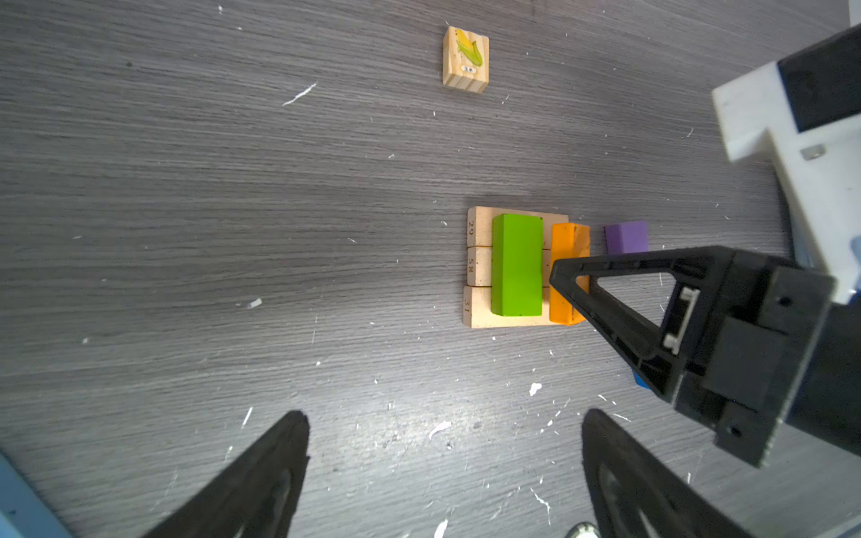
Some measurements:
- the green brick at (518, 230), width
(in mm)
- approximately 32 millimetres
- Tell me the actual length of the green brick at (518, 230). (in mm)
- approximately 59 millimetres
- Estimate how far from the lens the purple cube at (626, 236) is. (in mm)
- approximately 237 millimetres
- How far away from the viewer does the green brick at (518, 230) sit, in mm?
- approximately 190 millimetres
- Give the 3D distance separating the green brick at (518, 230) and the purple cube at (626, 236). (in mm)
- approximately 108 millimetres
